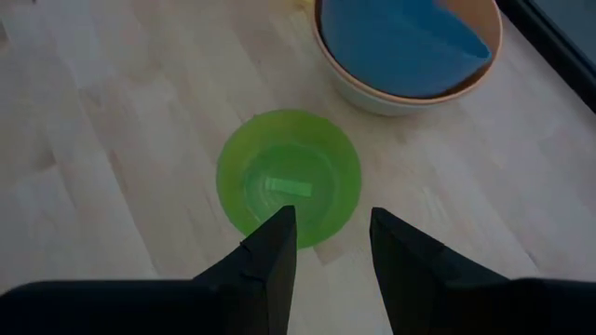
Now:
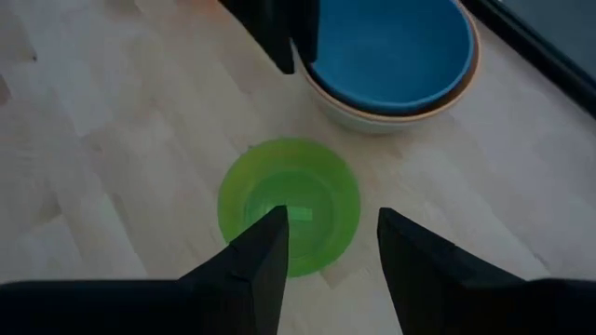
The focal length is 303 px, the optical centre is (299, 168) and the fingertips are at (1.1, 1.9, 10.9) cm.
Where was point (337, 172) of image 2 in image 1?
[340, 150]
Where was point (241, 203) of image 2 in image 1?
[241, 172]
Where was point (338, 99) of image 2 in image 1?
[350, 73]
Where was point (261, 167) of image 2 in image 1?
[264, 137]
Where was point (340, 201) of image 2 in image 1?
[340, 179]
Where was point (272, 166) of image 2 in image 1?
[275, 137]
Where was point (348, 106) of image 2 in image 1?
[360, 82]
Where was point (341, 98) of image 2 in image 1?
[353, 73]
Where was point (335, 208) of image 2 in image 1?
[334, 186]
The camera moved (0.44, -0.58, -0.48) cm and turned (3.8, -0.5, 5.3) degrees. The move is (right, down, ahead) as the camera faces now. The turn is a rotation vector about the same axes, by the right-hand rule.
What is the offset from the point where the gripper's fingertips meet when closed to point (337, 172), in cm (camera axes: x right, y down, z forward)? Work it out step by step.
Same point in image 1: (340, 150)
Lens distortion: small
With the camera's turn undone = (340, 150) rotated by (-3.8, 0.5, -5.3) degrees = (342, 166)
Disparity in y = 166 − 172 = -6 px, too small to triangulate
Depth ≈ 29.1 cm
Right of the camera = (x − centre x) × depth ÷ focal length = (337 − 299) × 29.1 ÷ 303 = 3.6 cm
Down from the camera = (y − centre y) × depth ÷ focal length = (172 − 168) × 29.1 ÷ 303 = 0.4 cm
From the fingertips = (right, down, depth) − fingertips = (3.6, 0.4, 29.1) − (1.1, 1.9, 10.9) = (2.5, -1.5, 18.2) cm
Between the fingers? no
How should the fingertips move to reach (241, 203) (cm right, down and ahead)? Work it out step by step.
Same point in image 1: (241, 172)
Lens distortion: small
With the camera's turn undone = (241, 172) rotated by (-3.8, 0.5, -5.3) degrees = (245, 197)
Disparity in y = 197 − 203 = -6 px, too small to triangulate
Depth ≈ 28.7 cm
Right of the camera = (x − centre x) × depth ÷ focal length = (241 − 299) × 28.7 ÷ 303 = -5.5 cm
Down from the camera = (y − centre y) × depth ÷ focal length = (203 − 168) × 28.7 ÷ 303 = 3.3 cm
From the fingertips = (right, down, depth) − fingertips = (-5.5, 3.3, 28.7) − (1.1, 1.9, 10.9) = (-6.6, 1.4, 17.8) cm
Between the fingers? no
